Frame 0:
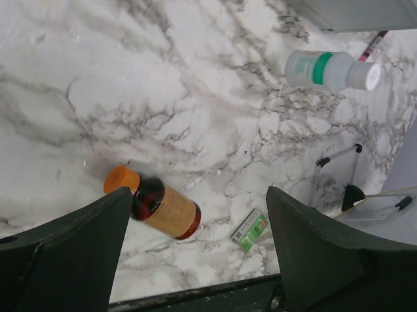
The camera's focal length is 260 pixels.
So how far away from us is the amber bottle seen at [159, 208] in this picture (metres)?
0.230 meters
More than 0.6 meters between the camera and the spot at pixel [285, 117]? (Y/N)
N
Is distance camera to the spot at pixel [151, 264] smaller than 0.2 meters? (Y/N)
N
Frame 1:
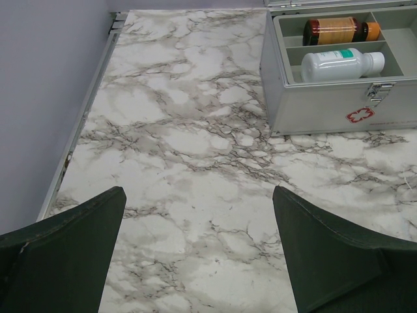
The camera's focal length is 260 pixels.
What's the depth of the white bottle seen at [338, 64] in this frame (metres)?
0.326 meters
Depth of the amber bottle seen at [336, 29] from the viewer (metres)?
0.358 meters
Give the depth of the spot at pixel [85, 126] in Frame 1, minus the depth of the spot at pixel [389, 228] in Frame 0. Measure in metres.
0.102 meters
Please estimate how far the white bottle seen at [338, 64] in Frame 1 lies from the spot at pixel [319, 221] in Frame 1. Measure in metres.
0.305 meters
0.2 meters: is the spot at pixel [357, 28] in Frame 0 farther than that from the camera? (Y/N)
Y
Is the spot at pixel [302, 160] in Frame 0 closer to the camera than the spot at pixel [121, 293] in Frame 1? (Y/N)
N
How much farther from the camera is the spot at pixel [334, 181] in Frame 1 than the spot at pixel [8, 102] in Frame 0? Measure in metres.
0.207 meters
